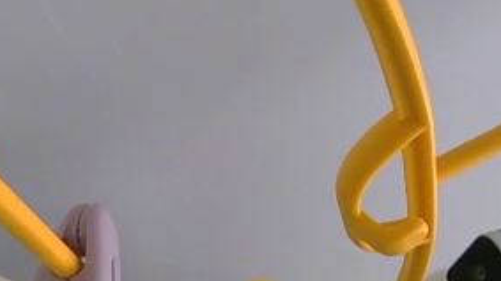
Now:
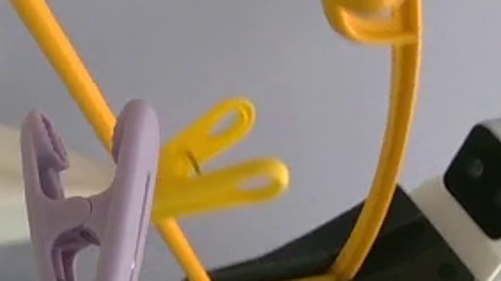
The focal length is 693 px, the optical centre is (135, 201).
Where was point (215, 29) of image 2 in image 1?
[211, 85]
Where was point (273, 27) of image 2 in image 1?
[267, 85]
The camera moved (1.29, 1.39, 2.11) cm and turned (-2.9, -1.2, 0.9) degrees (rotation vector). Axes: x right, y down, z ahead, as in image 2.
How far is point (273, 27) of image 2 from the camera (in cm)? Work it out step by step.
In image 1: (267, 85)
Lens distortion: small
Corrected for the turn = (267, 85) rotated by (2.9, 1.2, -0.9) degrees = (281, 46)
Disparity in y = 46 - 27 = 19 px
Pixels from centre = 46 - 201 = -155 px
Depth = (focal length · move down - pixels from centre · move ahead) / disparity = (693 · 1.39 - (-155) · 2.11) / 19 = (963.27 - (-327.05)) / 19 = 1290.32 / 19 = 67.9 cm
